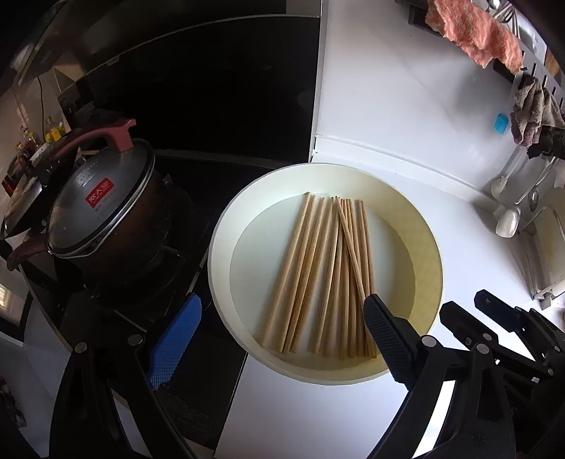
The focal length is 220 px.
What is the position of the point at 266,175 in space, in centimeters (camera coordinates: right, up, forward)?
(-2.2, 8.5, 29.4)

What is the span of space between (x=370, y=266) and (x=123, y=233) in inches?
12.03

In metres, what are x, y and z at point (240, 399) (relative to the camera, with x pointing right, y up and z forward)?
(-0.052, -0.204, 0.212)

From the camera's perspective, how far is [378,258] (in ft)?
0.952

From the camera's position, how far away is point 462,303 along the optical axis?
0.269 meters

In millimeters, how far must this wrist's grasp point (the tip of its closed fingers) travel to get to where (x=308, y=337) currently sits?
137

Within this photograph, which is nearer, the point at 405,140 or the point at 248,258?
the point at 248,258

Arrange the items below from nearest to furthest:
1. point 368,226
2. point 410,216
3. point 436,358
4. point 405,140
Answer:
point 436,358
point 410,216
point 368,226
point 405,140

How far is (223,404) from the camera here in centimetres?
20.6

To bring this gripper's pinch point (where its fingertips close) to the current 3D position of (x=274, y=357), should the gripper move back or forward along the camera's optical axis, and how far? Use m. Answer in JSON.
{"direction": "forward", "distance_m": 0.083}

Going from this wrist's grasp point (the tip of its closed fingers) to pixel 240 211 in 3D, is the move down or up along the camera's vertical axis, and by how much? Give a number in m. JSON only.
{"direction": "up", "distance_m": 0.069}

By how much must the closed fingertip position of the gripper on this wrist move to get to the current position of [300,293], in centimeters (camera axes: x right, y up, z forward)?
(2.3, -3.5, 12.9)

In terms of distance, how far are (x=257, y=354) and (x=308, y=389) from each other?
10.5 centimetres

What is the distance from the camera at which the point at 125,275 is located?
0.221 m

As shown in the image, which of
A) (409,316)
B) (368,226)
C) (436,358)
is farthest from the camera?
(368,226)

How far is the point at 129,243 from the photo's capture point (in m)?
0.199

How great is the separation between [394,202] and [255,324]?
0.859 feet

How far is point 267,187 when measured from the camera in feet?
1.008

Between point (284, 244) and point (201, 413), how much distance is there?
10.38 inches

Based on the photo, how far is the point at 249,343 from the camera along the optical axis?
0.196 m

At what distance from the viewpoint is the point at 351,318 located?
241 mm

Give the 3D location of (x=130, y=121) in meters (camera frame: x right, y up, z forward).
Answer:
(-0.180, 0.137, 0.185)

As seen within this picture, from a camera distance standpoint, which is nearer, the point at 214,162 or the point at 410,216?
the point at 410,216

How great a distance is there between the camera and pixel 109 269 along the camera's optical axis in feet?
0.633

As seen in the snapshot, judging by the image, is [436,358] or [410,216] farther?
[410,216]

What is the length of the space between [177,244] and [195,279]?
0.057m

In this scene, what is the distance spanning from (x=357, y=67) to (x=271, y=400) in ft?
1.729
